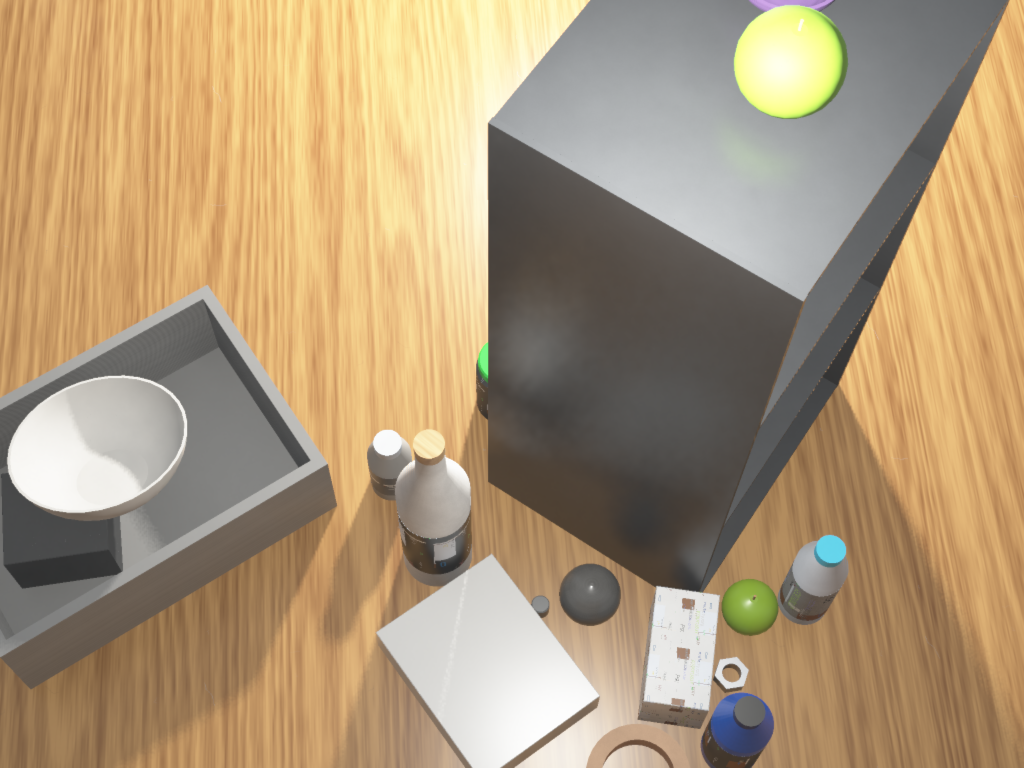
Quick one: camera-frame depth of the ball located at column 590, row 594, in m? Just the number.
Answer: 1.70
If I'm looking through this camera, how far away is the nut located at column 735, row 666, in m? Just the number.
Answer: 1.73
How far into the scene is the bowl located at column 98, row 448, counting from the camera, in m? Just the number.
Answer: 1.75
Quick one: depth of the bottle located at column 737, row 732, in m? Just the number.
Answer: 1.58
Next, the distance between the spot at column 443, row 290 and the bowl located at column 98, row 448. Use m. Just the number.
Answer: 0.45
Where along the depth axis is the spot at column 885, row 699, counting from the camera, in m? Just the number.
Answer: 1.72
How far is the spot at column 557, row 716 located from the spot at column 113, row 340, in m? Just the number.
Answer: 0.63
